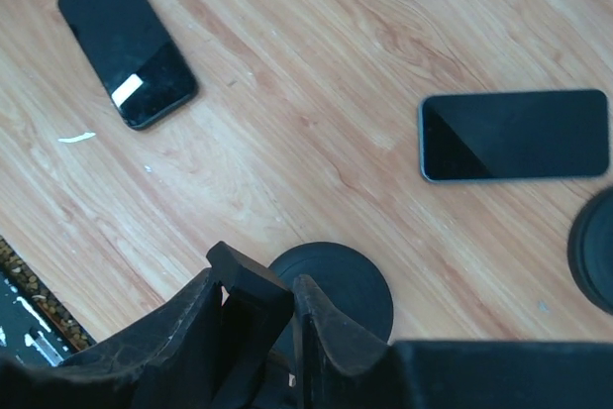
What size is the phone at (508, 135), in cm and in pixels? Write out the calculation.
Physical size ≈ 14.7 cm
Opposite edges: (419, 139), (608, 132)
Size in the image = sqrt((608 - 419)^2 + (139 - 132)^2) = 189 px
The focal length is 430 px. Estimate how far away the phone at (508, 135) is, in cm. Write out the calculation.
Distance from the camera = focal length * physical size / size in the image = 430 * 14.7 / 189 = 33.4 cm
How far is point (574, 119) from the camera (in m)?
0.333
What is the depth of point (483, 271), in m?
0.342
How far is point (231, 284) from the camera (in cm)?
12.4
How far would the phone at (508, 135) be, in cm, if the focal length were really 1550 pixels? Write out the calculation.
Distance from the camera = focal length * physical size / size in the image = 1550 * 14.7 / 189 = 120.6 cm
